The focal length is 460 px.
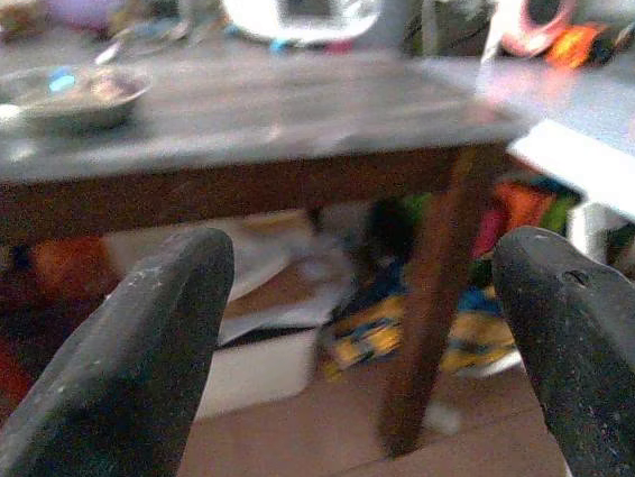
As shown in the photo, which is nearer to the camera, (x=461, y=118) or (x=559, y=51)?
(x=461, y=118)

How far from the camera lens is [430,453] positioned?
91.2cm

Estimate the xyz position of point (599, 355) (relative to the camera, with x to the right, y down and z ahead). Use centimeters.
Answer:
(4.1, 1.7, 6.4)

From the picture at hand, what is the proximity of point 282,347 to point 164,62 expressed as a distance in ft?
1.80

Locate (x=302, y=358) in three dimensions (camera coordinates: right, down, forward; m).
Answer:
(-0.030, 0.247, 0.939)

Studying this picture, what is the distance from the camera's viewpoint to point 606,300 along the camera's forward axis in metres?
0.07

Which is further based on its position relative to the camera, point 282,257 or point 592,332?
point 282,257

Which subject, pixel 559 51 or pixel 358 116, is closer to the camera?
pixel 358 116

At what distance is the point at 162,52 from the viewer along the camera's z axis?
2.268ft

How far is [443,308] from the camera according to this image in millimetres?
666

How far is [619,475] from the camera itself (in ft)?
0.20

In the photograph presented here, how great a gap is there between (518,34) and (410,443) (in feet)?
2.60

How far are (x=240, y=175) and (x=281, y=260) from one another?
1.741 feet

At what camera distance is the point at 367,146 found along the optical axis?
0.44 metres

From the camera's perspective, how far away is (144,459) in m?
0.07

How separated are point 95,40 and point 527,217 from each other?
94.7 cm

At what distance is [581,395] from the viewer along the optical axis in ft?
0.22
